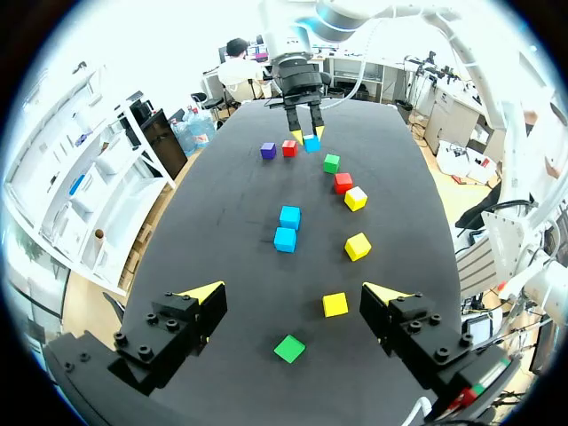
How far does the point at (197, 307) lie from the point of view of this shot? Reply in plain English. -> Estimated at 7.1 centimeters.
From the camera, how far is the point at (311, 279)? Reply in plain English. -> Around 28.9 centimeters.
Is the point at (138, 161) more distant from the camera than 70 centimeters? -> Yes
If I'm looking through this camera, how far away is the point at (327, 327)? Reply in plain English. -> I'd say 24.2 centimeters.
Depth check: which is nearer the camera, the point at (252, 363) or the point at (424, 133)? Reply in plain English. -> The point at (252, 363) is in front.
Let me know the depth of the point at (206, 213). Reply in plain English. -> That's 38.6 centimeters.
